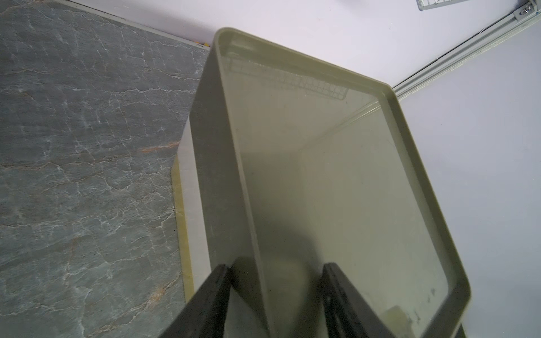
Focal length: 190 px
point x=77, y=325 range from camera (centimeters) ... 18.1
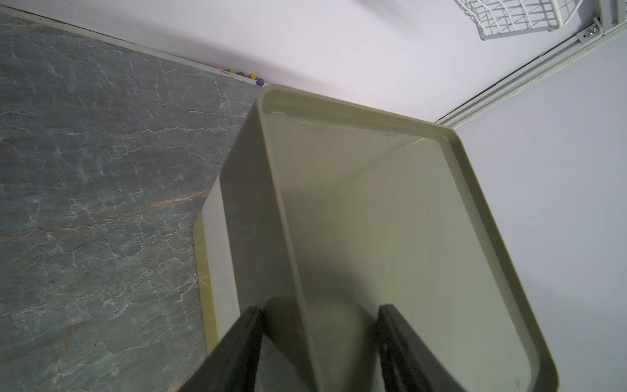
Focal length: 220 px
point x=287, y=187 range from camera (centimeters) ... 10.0
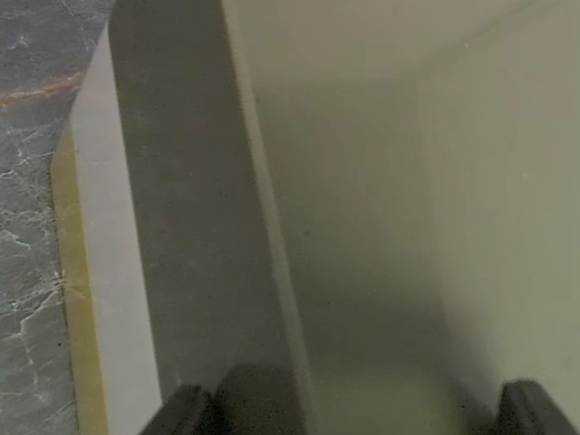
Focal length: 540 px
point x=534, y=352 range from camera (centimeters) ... 11.7
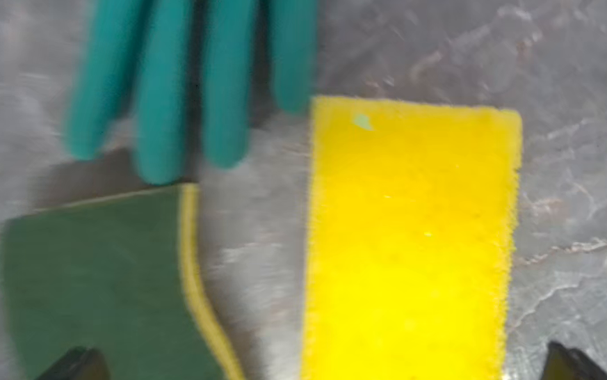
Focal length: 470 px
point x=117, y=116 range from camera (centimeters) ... 17.0
